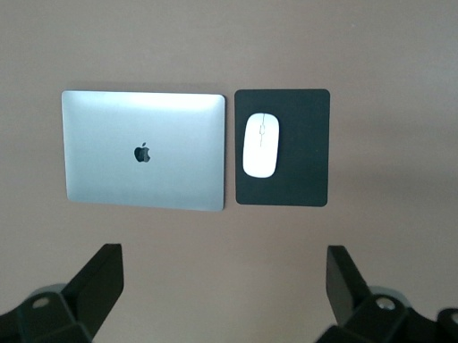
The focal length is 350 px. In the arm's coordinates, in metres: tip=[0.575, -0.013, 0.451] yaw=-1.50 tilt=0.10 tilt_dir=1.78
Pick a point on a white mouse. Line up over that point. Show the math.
White mouse: pixel (262, 129)
Where the gripper would land: (266, 142)
Offset right in the image ~ -0.007 m
Offset up in the image ~ 0.024 m
Image right, in the arm's axes = (cos(yaw), sin(yaw)) = (cos(-1.50), sin(-1.50)) = (0.071, -0.997)
Image up, in the arm's axes = (-sin(yaw), cos(yaw)) = (0.997, 0.071)
Move = offset right * image right + offset up * image up = -0.007 * (0.071, -0.997) + 0.024 * (0.997, 0.071) = (0.023, 0.009) m
New position = tip + move = (0.575, -0.013) + (0.023, 0.009) = (0.598, -0.004) m
Length of the move = sqrt(0.023**2 + 0.009**2) = 0.025 m
Already lined up (within 0.02 m)? 0.025 >= 0.02, so no
